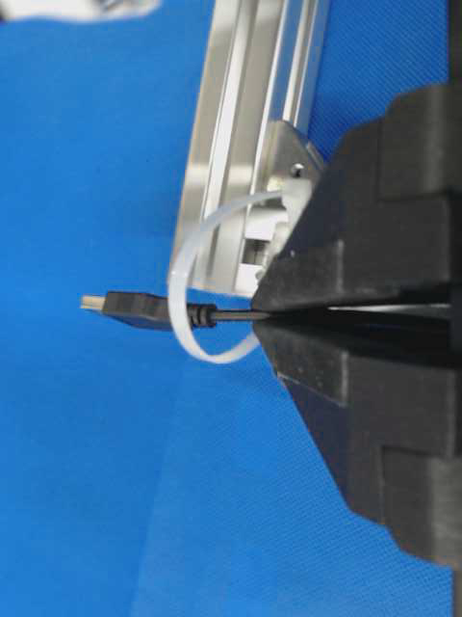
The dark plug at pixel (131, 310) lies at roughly 15 cm from the camera.
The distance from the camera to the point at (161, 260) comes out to 25 cm.
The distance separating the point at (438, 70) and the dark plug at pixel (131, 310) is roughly 12 cm.
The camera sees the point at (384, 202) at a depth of 8 cm.
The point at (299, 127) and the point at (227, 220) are 4 cm apart.
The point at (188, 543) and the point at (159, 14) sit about 21 cm from each other.
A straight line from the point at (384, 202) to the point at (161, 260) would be 17 cm long.
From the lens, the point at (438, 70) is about 20 cm away.
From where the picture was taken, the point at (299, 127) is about 21 cm away.
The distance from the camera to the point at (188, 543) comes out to 23 cm.
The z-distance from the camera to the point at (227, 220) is 20 cm.
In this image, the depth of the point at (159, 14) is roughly 26 cm.
